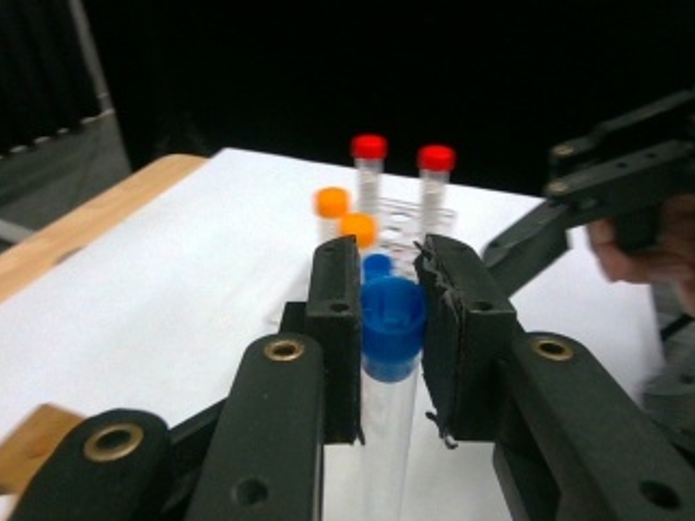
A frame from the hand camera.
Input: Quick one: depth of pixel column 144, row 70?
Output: Depth: 132.0cm.
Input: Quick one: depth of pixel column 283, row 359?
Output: Depth: 6.8cm.
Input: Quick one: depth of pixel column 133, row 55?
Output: Depth: 128.9cm.
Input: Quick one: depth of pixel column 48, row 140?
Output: Depth: 218.5cm.
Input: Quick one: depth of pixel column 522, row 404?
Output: Depth: 6.5cm.
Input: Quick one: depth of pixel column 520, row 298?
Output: Depth: 38.7cm.
